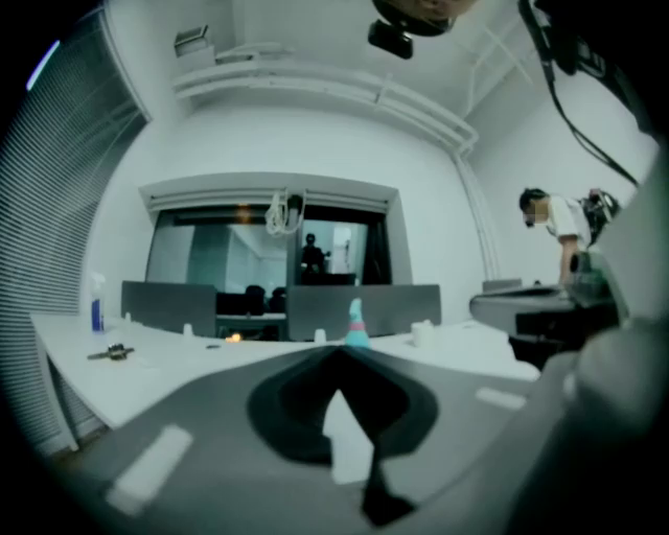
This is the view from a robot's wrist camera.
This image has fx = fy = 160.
quick q: the spray bottle at pixel 355,326 under 15 centimetres from the cam? No
quick q: point 379,222 under 300 centimetres from the cam? Yes
quick q: point 306,245 under 100 centimetres from the cam? No
